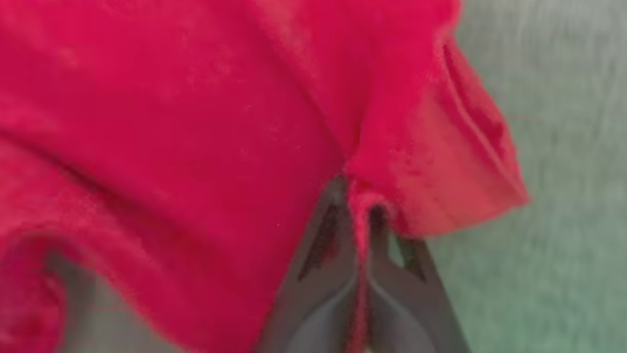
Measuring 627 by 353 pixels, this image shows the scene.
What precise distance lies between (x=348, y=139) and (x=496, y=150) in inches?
0.99

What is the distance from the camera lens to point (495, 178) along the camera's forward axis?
9.4 cm

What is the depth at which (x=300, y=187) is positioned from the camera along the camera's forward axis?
0.098 m

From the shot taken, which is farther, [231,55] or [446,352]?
[231,55]

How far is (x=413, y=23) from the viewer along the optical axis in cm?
9.3

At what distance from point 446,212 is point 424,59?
0.025 metres

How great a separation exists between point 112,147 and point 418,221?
52mm

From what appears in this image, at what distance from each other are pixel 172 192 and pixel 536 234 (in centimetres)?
6.3

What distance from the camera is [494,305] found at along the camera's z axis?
0.100 metres

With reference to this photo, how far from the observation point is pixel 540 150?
9.9cm

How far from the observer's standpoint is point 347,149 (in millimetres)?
97

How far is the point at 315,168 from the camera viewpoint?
0.322ft

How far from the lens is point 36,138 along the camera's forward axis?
3.90 inches

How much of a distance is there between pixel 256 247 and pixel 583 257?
0.057m

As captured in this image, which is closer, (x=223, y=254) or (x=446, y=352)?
(x=446, y=352)

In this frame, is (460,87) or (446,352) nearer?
(446,352)

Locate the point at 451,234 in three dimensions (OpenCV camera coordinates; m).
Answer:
(0.024, 0.010, 0.100)

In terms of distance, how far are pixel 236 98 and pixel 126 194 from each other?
24 mm

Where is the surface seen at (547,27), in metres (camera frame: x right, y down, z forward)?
(0.042, -0.027, 0.098)

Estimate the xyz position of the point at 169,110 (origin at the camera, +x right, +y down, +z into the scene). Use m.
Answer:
(-0.024, -0.011, 0.099)

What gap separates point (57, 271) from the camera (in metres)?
0.104
